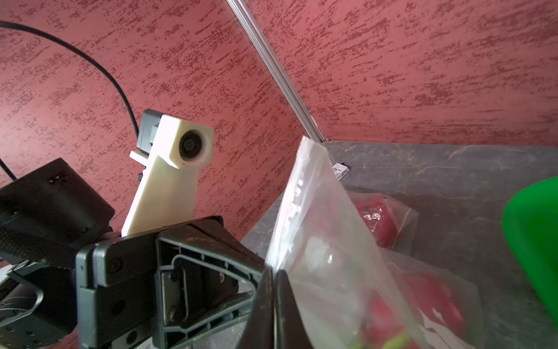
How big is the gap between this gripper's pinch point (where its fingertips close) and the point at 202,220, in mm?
83

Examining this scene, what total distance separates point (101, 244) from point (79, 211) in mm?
69

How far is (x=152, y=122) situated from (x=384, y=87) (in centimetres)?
50.9

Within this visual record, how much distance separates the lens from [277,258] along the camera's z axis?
0.305 feet

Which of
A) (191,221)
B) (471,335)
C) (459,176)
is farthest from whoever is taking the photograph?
(459,176)

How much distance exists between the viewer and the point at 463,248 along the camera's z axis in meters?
0.301

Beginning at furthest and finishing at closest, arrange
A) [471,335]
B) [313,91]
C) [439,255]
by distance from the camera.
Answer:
[313,91] > [439,255] > [471,335]

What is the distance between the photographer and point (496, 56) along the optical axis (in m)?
0.303

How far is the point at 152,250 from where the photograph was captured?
0.119 metres

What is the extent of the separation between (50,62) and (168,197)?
1.950ft

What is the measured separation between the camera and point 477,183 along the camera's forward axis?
1.154 feet

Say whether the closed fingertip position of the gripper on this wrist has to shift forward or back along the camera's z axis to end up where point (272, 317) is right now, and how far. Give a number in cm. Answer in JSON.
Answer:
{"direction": "back", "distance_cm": 2.3}

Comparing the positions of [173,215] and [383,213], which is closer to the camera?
[173,215]

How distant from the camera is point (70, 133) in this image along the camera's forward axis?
48.4 centimetres

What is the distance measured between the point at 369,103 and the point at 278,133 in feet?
1.101

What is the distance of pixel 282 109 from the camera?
0.753m

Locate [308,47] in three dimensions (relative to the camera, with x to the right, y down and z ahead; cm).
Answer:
(9.2, -32.4, 55.1)

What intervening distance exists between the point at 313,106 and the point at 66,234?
70.6cm

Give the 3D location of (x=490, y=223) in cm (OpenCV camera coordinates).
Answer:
(33.2, 7.7, 30.2)

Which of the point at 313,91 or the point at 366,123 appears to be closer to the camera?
the point at 366,123

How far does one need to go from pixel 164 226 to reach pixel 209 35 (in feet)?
2.102

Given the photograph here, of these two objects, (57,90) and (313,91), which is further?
(313,91)

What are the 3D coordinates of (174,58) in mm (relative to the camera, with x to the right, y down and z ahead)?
(-293, -303, 564)

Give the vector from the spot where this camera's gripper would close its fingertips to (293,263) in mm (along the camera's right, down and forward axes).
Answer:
(8, -8, 2)

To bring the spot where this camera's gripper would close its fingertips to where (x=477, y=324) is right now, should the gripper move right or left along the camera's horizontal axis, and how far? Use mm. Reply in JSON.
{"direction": "right", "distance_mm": 251}

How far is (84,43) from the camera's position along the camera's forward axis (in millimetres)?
472

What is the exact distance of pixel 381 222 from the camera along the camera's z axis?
31.7cm
